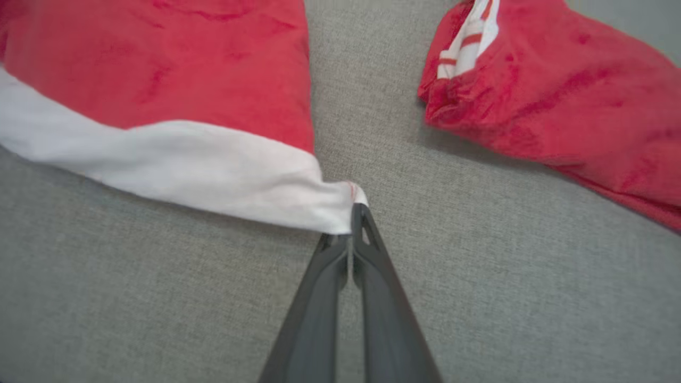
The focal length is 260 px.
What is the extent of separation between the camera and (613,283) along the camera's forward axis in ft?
0.417

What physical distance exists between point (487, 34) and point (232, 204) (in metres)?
0.137

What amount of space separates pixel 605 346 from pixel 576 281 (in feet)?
0.104

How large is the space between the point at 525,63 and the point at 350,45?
93 millimetres

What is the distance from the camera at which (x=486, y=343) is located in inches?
4.50

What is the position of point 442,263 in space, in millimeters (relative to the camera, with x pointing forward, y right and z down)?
(122, 48, 34)

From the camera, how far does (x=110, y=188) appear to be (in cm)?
12.2

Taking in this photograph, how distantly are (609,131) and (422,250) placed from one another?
0.370ft

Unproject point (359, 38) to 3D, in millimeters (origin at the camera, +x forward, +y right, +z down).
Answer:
(162, 12, -94)

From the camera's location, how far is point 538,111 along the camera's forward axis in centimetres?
12.2

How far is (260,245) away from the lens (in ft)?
0.387

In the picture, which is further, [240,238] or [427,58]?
[427,58]

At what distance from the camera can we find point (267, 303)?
11.0cm

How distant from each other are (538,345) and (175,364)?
15.8 centimetres

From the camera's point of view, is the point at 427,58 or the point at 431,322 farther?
the point at 427,58

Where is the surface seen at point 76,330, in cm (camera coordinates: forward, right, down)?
(10.8, -11.5, 6.2)

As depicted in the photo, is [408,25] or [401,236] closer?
[401,236]

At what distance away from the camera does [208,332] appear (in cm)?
10.7

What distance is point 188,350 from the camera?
0.106m

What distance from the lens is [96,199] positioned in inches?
4.73

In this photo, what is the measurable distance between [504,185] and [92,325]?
204mm
